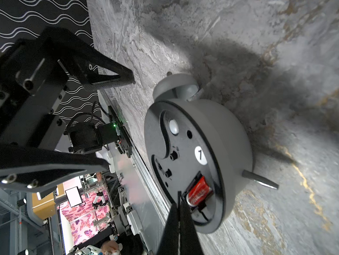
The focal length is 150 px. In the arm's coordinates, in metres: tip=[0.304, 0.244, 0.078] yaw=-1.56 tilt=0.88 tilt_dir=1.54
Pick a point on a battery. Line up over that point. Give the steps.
Battery: pixel (198, 190)
Where the gripper would land: (209, 191)
Offset right in the picture ≈ -0.009 m
Offset up in the picture ≈ -0.006 m
Picture right, in the arm's axes = (cos(yaw), sin(yaw)) = (cos(-1.56), sin(-1.56)) = (0.011, -1.000)
Picture up, in the arm's axes = (-sin(yaw), cos(yaw)) = (1.000, 0.011)
Move = offset right × picture right + offset up × picture up = -0.009 × (0.011, -1.000) + (-0.006) × (1.000, 0.011) = (-0.006, 0.009) m
Goal = tip + move = (0.304, 0.244) + (-0.006, 0.009) = (0.298, 0.253) m
Distance to move = √((-0.006)² + 0.009²) = 0.011 m
Lined up to begin with (within 0.02 m)? 0.011 < 0.02, so yes
